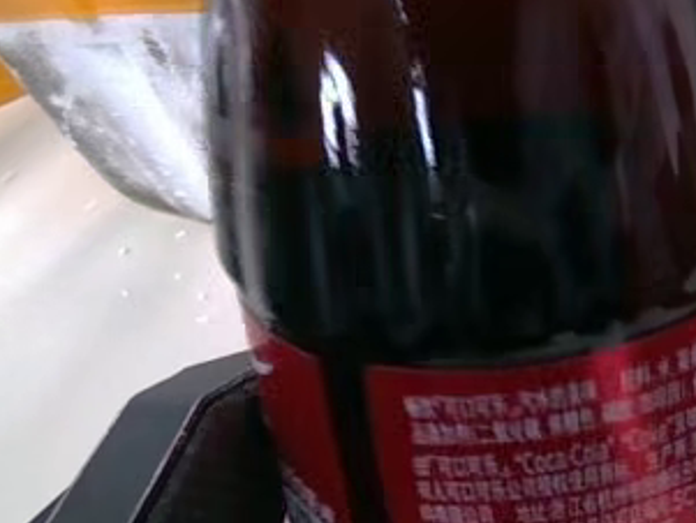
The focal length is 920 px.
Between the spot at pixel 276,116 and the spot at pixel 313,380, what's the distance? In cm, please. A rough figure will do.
About 2 centimeters, straight-line.
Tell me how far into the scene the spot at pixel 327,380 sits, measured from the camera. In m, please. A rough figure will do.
Around 0.07 meters.
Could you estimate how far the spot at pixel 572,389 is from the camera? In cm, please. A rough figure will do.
Its depth is about 6 centimeters.
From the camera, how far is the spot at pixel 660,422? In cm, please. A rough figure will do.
The depth is 6 centimeters.
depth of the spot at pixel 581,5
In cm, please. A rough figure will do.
6 centimeters.
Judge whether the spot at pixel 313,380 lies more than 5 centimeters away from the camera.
yes
